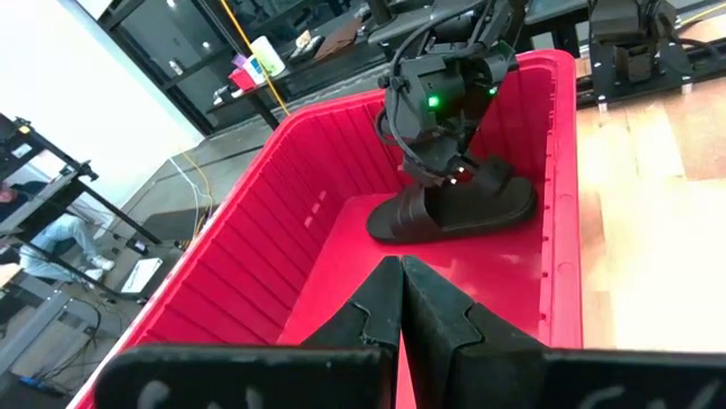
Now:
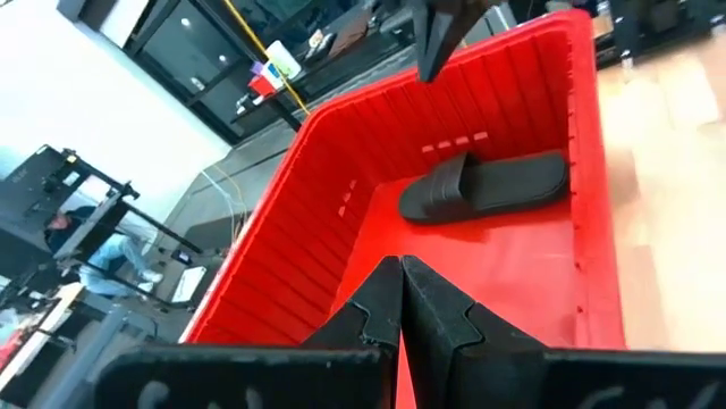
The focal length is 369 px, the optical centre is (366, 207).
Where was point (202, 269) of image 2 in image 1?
[158, 261]
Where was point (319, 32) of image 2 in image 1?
[307, 33]
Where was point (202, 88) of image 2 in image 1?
[180, 72]
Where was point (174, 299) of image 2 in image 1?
[123, 289]
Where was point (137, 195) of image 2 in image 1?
[95, 177]
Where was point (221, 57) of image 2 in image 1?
[205, 44]
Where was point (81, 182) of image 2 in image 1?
[32, 155]
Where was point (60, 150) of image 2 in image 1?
[13, 119]
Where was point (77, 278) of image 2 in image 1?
[16, 259]
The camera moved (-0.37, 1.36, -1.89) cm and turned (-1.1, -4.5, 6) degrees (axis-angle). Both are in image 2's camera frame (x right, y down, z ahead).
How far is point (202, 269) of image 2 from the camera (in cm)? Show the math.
In image 1: (158, 261)
Lens distortion: small
Corrected for the turn = (158, 261) rotated by (1.1, 4.5, -6) degrees = (201, 271)
Shift in y = 271 - 269 = 2 px, too small to triangulate
Depth: about 304.5 cm
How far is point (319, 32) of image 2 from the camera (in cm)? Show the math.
In image 1: (307, 33)
Lens distortion: small
Corrected for the turn = (307, 33) rotated by (1.1, 4.5, -6) degrees = (318, 32)
Shift in x = 318 - 319 = -1 px, too small to triangulate
Depth: about 253.0 cm
